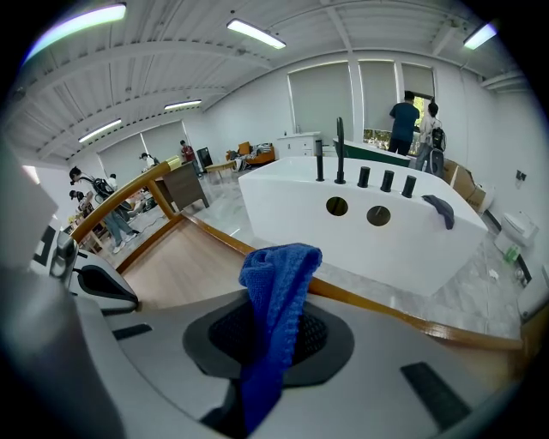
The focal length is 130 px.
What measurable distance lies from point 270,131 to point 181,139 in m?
3.449

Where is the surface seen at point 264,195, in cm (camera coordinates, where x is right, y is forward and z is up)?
(-4.5, 86.8, 21.3)

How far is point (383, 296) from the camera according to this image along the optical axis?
603 mm

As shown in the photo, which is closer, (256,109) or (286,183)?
(286,183)

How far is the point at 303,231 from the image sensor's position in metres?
0.845

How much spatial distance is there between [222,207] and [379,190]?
1.912 meters

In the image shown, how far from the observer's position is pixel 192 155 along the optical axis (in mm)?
4115

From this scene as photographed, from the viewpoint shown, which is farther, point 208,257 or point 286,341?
point 208,257

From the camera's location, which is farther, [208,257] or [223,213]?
[223,213]

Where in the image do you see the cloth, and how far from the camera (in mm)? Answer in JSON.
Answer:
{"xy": [276, 283], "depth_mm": 78}

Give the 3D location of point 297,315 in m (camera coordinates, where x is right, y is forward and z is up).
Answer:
(0.015, 0.068, -0.052)

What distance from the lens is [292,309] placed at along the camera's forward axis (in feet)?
0.225

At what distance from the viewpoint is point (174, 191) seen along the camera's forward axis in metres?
1.532

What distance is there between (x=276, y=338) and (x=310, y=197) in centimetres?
67.9

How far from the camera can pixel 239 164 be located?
11.605 feet

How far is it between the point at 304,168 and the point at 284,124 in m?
2.908

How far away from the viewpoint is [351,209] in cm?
57.1

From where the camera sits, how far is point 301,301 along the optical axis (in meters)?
0.070

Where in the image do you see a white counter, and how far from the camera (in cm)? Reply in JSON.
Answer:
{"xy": [377, 231], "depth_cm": 53.7}
